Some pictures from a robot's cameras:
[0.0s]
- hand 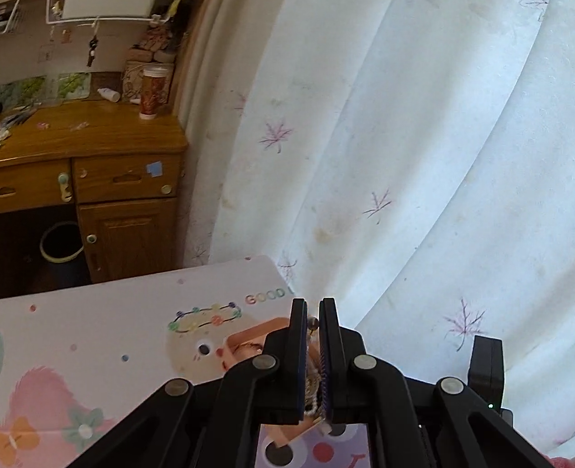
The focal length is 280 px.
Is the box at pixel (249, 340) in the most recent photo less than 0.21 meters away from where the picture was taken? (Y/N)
N.

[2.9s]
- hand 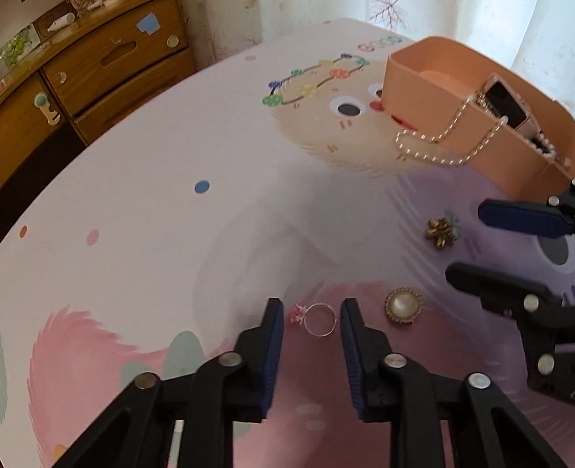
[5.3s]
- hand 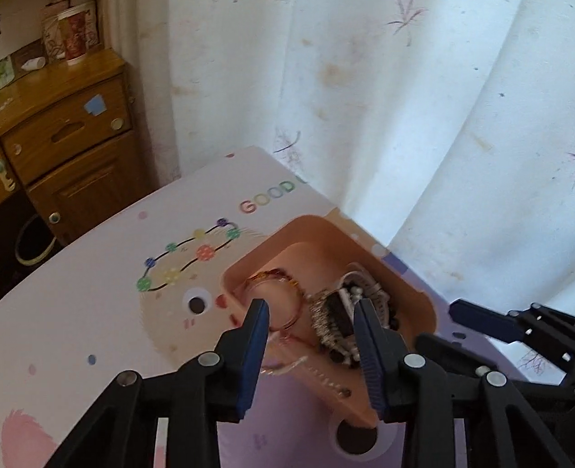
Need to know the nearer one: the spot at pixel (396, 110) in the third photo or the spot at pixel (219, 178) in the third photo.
The spot at pixel (396, 110) in the third photo.

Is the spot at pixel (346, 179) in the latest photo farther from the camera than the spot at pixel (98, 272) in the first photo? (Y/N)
N.

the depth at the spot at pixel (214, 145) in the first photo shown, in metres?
0.61 meters.

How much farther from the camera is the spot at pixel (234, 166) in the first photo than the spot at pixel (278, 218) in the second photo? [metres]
0.34 meters.

